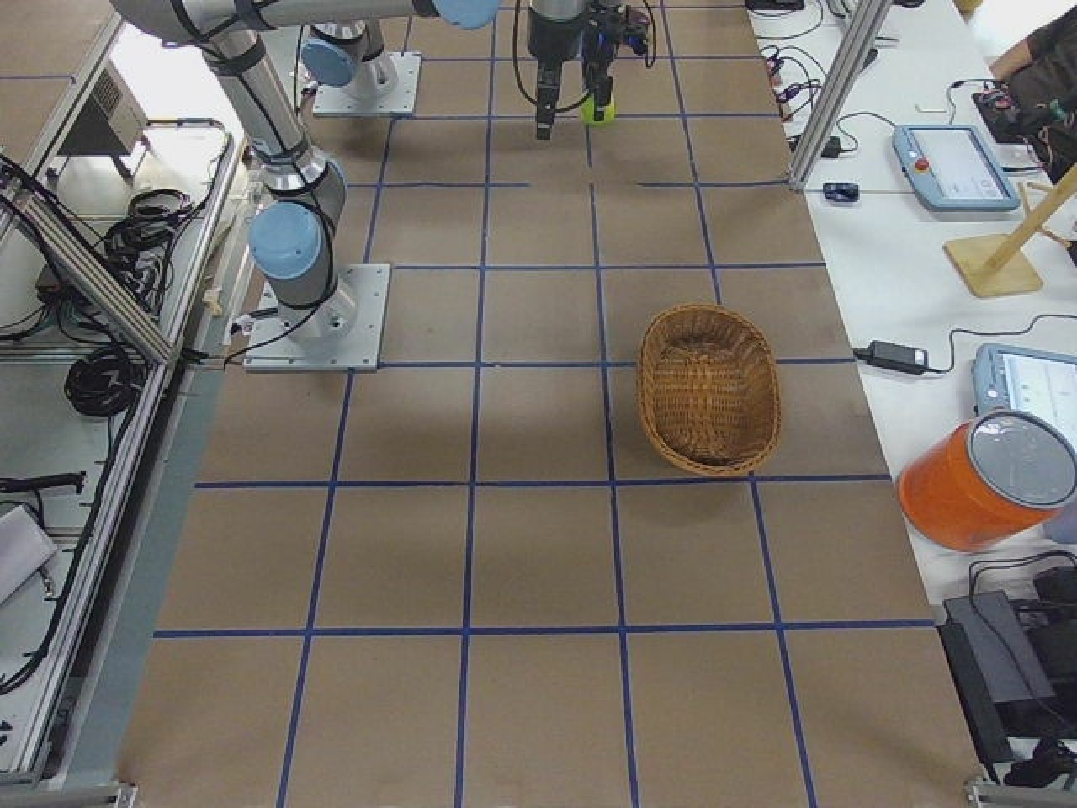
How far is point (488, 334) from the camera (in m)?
1.219
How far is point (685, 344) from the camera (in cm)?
118.4
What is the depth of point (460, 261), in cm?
131.0
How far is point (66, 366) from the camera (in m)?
1.930
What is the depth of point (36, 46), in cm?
164.5
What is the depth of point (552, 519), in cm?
103.4
